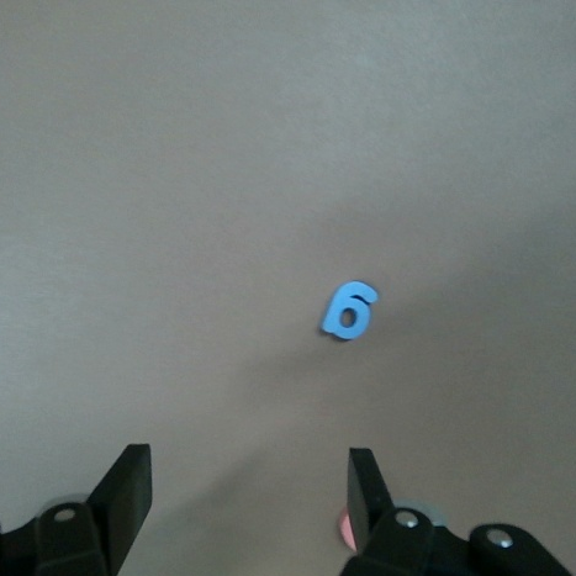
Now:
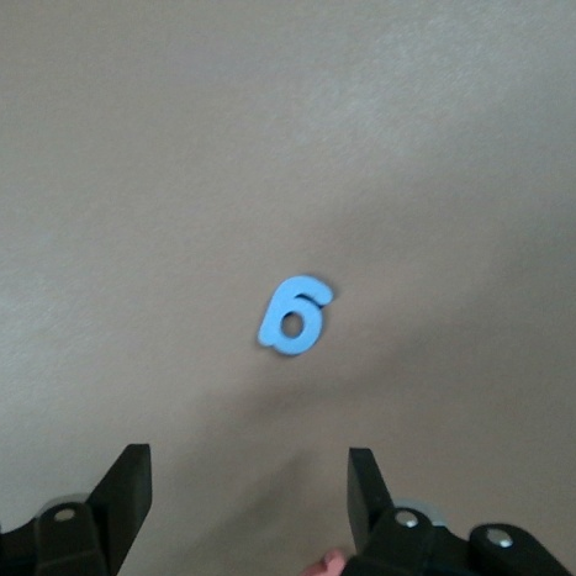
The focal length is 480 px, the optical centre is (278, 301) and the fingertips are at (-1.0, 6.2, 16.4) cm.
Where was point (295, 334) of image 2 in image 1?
[349, 325]
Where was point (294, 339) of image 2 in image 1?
[348, 328]
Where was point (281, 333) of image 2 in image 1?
[340, 323]
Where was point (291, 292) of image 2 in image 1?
[349, 293]
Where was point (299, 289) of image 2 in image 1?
[354, 291]
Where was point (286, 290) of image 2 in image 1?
[345, 292]
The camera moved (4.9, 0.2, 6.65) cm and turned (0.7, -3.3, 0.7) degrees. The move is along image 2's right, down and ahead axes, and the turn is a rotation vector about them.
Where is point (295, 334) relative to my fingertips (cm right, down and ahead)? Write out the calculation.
Same point in image 1: (349, 325)
Lens distortion: small
Without the rotation = (349, 325) rotated by (-0.7, 3.3, -0.7) degrees = (378, 330)
Parallax in x = 378 - 295 = 83 px
Pixels from centre = 378 - 278 = 100 px
Depth = (focal length × move right - pixels from centre × move ahead) / parallax = (480 × 4.9 - 100 × 6.65) / 83 = (2352 - 665) / 83 = 1687 / 83 = 20.3 cm
Right of the camera = (x - centre x) × depth / focal length = (295 - 278) × 20.3 / 480 = 0.7 cm
Down from the camera = (y - centre y) × depth / focal length = (334 - 301) × 20.3 / 480 = 1.4 cm
Offset = (right, down, depth) - fingertips = (0.7, 1.4, 20.3) - (-1.0, 6.2, 16.4) = (1.7, -4.8, 3.9) cm
Between the fingers? no
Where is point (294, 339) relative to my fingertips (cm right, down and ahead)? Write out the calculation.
Same point in image 1: (348, 328)
Lens distortion: small
Without the rotation = (348, 328) rotated by (-0.7, 3.3, -0.7) degrees = (377, 333)
Parallax in x = 377 - 294 = 83 px
Pixels from centre = 377 - 278 = 99 px
Depth = (focal length × move right - pixels from centre × move ahead) / parallax = (480 × 4.9 - 99 × 6.65) / 83 = (2352 - 658.35) / 83 = 1693.65 / 83 = 20.4 cm
Right of the camera = (x - centre x) × depth / focal length = (294 - 278) × 20.4 / 480 = 0.7 cm
Down from the camera = (y - centre y) × depth / focal length = (339 - 301) × 20.4 / 480 = 1.6 cm
Offset = (right, down, depth) - fingertips = (0.7, 1.6, 20.4) - (-1.0, 6.2, 16.4) = (1.7, -4.6, 4.0) cm
Between the fingers? no
